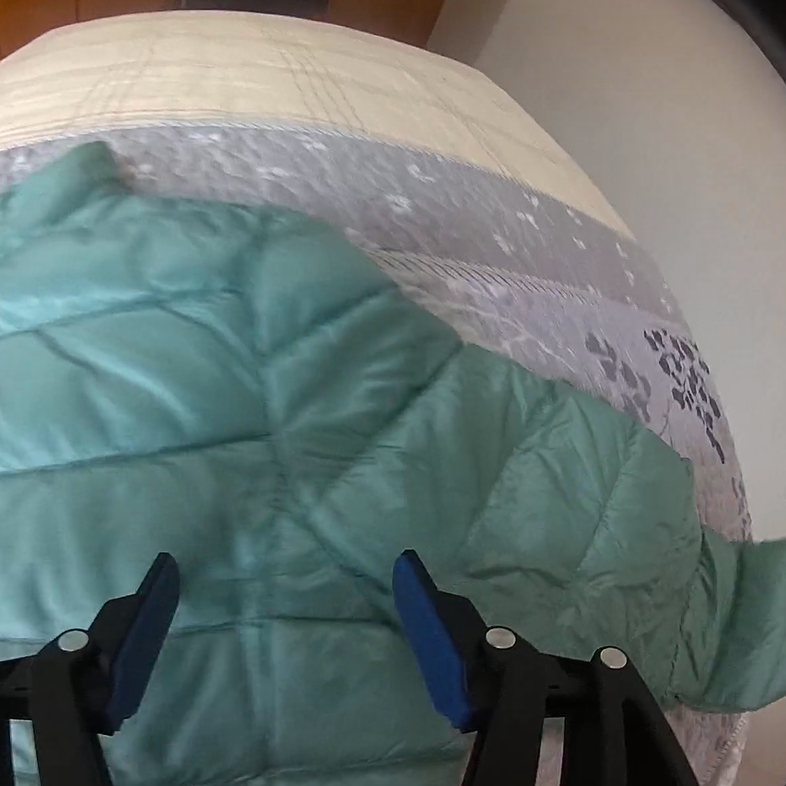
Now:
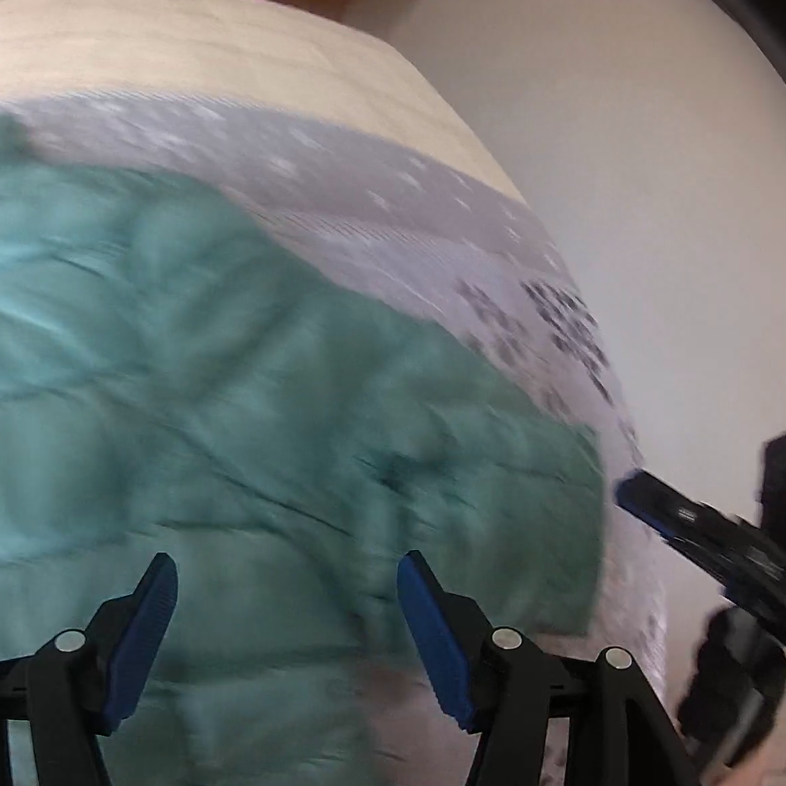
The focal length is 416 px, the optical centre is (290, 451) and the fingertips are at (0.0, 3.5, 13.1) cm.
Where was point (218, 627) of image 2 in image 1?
[317, 728]
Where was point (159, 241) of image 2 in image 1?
[271, 288]
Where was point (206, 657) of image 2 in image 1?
[299, 758]
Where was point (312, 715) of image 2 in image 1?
out of view
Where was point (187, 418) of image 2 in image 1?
[303, 498]
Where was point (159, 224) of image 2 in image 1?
[270, 269]
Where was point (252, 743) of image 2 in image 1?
out of view
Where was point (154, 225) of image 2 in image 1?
[266, 270]
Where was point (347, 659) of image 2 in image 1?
[448, 761]
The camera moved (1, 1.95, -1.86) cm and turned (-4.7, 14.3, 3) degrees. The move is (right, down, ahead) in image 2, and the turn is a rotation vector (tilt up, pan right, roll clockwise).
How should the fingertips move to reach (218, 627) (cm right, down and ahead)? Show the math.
Match in image 1: (317, 728)
Lens distortion: too large to triangulate
Estimated depth ≈ 14.3 cm
Right of the camera ≈ -2.7 cm
Down from the camera ≈ 6.6 cm
Offset = (right, down, depth) - fingertips = (-2.7, 6.6, 14.3) - (0.0, 3.5, 13.1) = (-2.7, 3.1, 1.2) cm
Would the fingertips close on that exact spot? no
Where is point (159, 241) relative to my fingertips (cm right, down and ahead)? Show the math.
Match in image 1: (271, 288)
Lens distortion: too large to triangulate
Estimated depth ≈ 18.3 cm
Right of the camera ≈ -6.6 cm
Down from the camera ≈ -10.6 cm
Offset = (right, down, depth) - fingertips = (-6.6, -10.6, 18.3) - (0.0, 3.5, 13.1) = (-6.6, -14.1, 5.2) cm
Would the fingertips close on that exact spot? no
